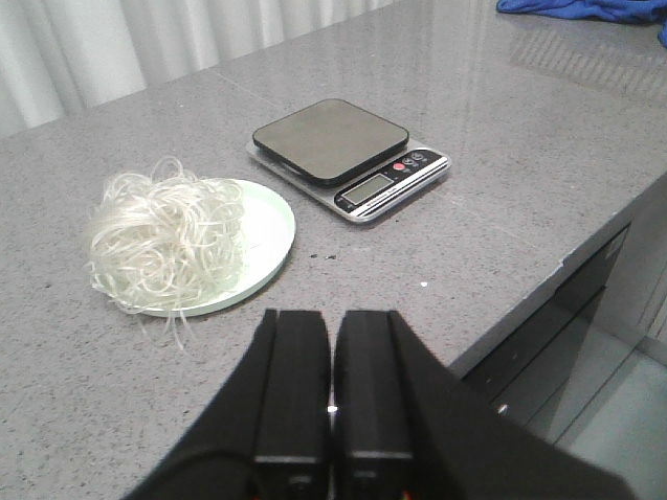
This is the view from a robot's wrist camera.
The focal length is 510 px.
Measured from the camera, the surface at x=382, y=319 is 0.112 m away.
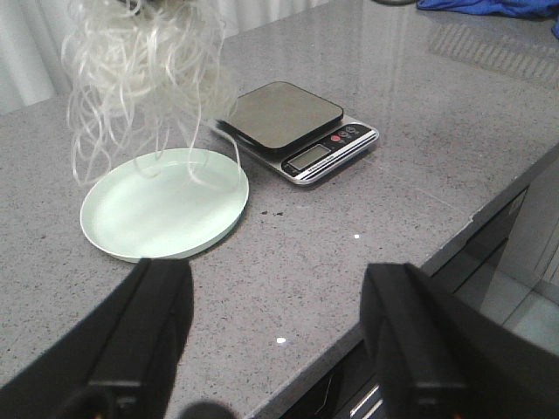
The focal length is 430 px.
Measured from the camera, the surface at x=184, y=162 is 0.543 m away.
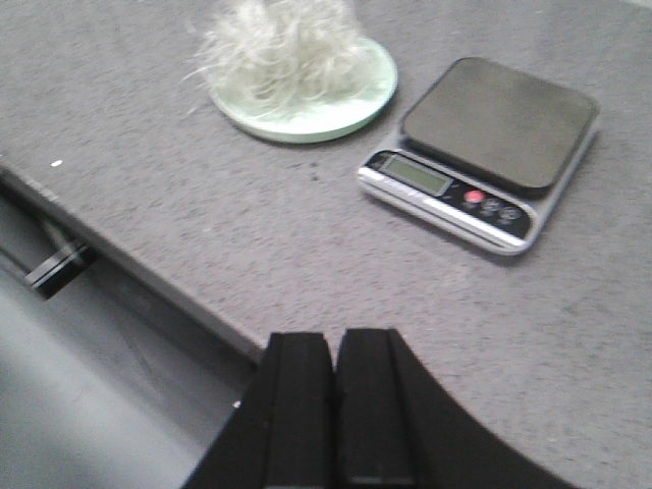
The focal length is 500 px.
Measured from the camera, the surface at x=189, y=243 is 0.393 m away.
